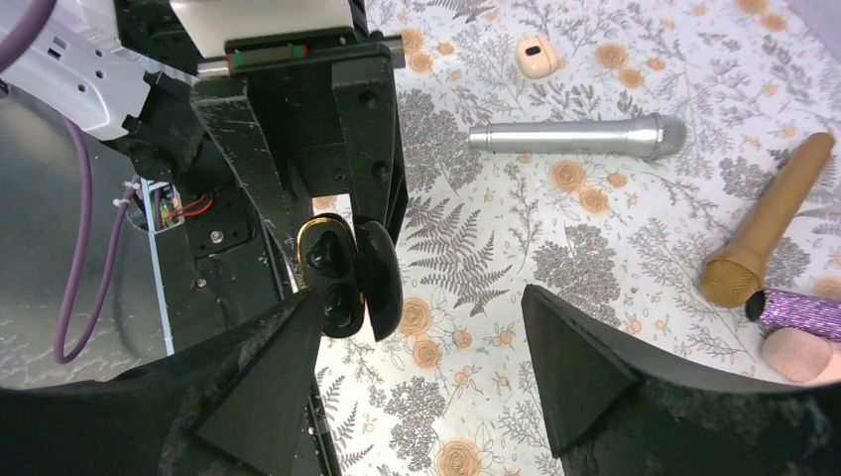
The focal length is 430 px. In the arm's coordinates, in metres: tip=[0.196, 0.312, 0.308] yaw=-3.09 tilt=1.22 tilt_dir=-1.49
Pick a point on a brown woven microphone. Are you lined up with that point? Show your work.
Brown woven microphone: at (734, 273)
Where the gripper would land if lowered straight down: (447, 362)
Error right in the image ≈ 0.274 m
Error up in the image ≈ 0.076 m
Image right, in the arm's axes = (cos(yaw), sin(yaw)) = (cos(-3.09), sin(-3.09)) = (-0.999, -0.052)
Image up, in the arm's axes = (-sin(yaw), cos(yaw)) = (0.052, -0.999)
Move = error right × image right + error up × image up = 0.274 × (-0.999, -0.052) + 0.076 × (0.052, -0.999) = (-0.270, -0.090) m
New position = tip + move = (0.196, 0.312) + (-0.270, -0.090) = (-0.074, 0.222) m
Distance to move = √((-0.270)² + (-0.090)²) = 0.285 m
Lined up (within 0.02 m)? 0.285 ≥ 0.02, so no
